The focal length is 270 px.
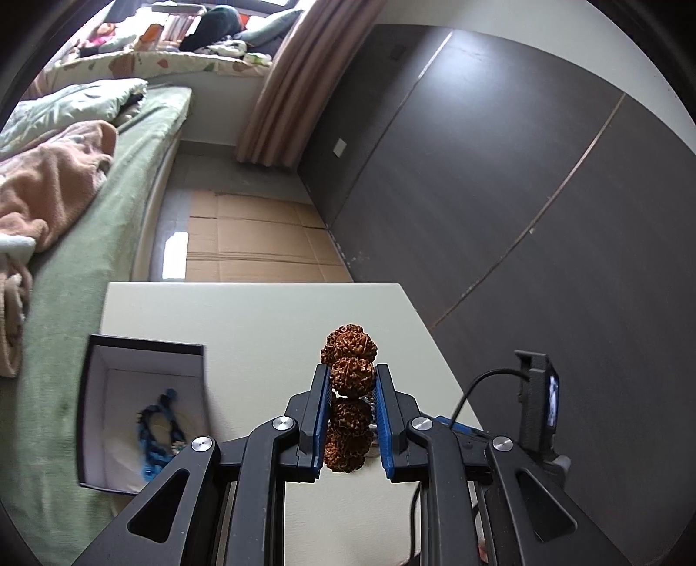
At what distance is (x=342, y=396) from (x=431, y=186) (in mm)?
856

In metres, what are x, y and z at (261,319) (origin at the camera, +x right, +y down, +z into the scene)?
(-0.101, 0.019, 0.293)

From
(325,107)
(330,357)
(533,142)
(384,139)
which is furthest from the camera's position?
(325,107)

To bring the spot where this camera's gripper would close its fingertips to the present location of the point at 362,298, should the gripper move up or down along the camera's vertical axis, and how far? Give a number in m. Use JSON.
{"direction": "up", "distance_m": 0.041}

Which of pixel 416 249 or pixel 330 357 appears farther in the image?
pixel 416 249

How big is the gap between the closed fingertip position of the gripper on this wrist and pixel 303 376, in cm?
15.7

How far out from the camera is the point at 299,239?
46.54 inches

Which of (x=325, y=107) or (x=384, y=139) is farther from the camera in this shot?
(x=325, y=107)

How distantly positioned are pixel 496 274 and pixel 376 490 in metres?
0.617

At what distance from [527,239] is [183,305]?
0.723m

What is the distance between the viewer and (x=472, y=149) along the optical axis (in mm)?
662

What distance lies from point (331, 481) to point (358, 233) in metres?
1.030

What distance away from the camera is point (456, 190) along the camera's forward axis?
72.8 centimetres

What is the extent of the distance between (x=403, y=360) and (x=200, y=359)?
0.257 metres

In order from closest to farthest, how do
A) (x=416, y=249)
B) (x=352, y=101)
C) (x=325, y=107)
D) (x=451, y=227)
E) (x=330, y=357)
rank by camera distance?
(x=330, y=357)
(x=451, y=227)
(x=416, y=249)
(x=352, y=101)
(x=325, y=107)

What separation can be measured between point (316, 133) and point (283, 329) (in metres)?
1.590

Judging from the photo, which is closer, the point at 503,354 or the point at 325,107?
the point at 503,354

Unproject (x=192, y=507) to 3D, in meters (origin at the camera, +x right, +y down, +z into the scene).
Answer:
(-0.036, 0.047, 0.040)

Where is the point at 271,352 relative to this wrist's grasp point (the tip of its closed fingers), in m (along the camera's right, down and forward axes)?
(-0.084, 0.018, 0.144)

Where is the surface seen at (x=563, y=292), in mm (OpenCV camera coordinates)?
(507, -25, 489)

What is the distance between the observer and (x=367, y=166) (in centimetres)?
106.7

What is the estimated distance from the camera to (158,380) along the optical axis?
18.8 centimetres

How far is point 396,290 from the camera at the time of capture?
17.62 inches

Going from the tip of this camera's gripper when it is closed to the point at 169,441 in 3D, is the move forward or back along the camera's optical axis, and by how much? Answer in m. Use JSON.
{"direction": "forward", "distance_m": 0.028}

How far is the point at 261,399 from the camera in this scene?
23.5 centimetres

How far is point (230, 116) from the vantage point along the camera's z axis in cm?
118.4

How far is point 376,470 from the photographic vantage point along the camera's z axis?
0.235 m
